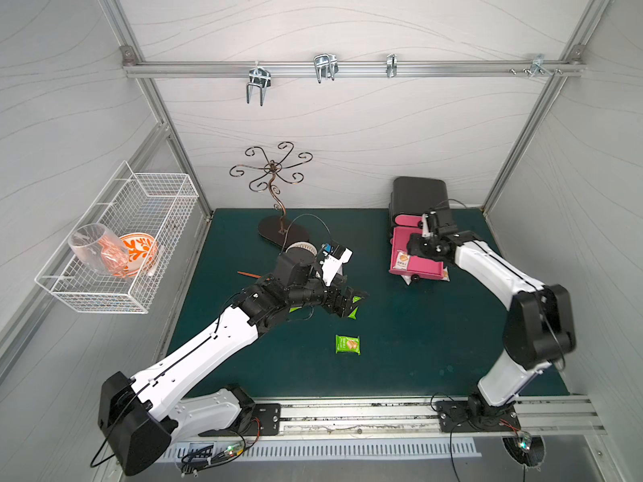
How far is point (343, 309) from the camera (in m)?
0.616
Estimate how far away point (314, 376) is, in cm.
82.5
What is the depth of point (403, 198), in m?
1.069
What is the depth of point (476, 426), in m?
0.725
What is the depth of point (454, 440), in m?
0.707
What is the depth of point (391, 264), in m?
0.995
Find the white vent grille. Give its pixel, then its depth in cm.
(467, 446), 72.0 cm
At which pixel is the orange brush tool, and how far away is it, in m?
(261, 277), 0.577 m
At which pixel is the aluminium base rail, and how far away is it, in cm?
(360, 423), 75.3 cm
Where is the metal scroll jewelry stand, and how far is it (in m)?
(281, 229), 1.140 m
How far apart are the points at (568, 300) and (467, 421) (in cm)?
44.4
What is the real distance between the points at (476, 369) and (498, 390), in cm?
23.8
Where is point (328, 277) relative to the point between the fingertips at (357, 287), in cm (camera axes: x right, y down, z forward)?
-6.7, -3.6, -7.6
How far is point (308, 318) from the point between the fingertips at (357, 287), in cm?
13.9
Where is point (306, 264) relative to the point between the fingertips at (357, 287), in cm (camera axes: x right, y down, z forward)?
-10.6, -7.1, -16.0
